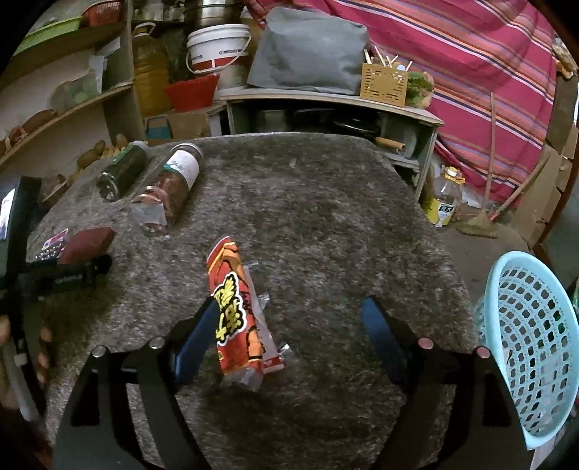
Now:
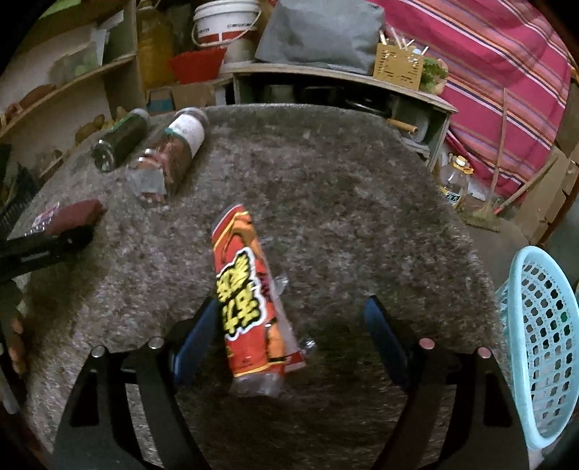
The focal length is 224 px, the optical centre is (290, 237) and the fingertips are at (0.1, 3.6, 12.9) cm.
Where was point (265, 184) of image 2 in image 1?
[252, 214]
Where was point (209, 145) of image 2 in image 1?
[204, 178]
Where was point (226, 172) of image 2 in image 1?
[219, 204]
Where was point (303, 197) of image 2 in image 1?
[285, 225]
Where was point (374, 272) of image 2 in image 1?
[346, 289]
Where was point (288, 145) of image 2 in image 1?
[275, 175]
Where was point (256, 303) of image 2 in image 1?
[239, 314]
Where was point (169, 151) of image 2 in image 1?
[167, 186]
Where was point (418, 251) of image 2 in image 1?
[389, 267]
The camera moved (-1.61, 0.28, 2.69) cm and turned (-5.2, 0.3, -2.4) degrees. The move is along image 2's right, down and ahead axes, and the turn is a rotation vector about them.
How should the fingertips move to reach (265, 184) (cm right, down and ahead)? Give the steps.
Same point in image 1: (252, 214)
Lens distortion: small
Corrected for the turn = (252, 214) rotated by (5.2, -0.3, 2.4) degrees = (252, 192)
Parallax in x = 252 - 265 = -13 px
Pixels from centre = 252 - 290 = -38 px
Depth = (focal length * move right - pixels from centre * move ahead) / parallax = (224 * (-1.61) - (-38) * 2.69) / (-13) = (-360.64 - (-102.22)) / (-13) = -258.42 / (-13) = 19.9 cm
Right of the camera = (x - centre x) * depth / focal length = (265 - 290) * 19.9 / 224 = -2.2 cm
Down from the camera = (y - centre y) * depth / focal length = (184 - 237) * 19.9 / 224 = -4.7 cm
From the fingertips = (right, down, depth) - fingertips = (-2.2, -4.7, 19.9) - (0.1, 3.6, 12.9) = (-2.3, -8.3, 7.0) cm
If I closed now, would that point be between the fingertips? no
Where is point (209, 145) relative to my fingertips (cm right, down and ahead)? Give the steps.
Same point in image 1: (204, 178)
Lens distortion: too large to triangulate
Estimated depth ≈ 26.6 cm
Right of the camera ≈ -10.8 cm
Down from the camera ≈ -12.2 cm
From the fingertips = (right, down, depth) - fingertips = (-10.8, -12.2, 26.6) - (0.1, 3.6, 12.9) = (-10.9, -15.8, 13.7) cm
If I closed now, would that point be between the fingertips? no
